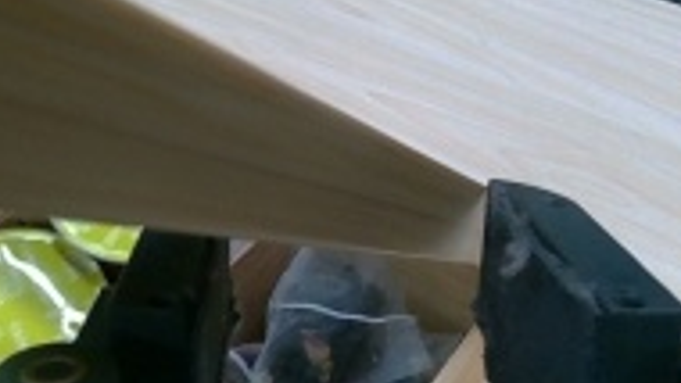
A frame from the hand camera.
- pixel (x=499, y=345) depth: 9.6 cm
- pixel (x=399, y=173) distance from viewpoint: 9.1 cm
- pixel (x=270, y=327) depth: 22.3 cm
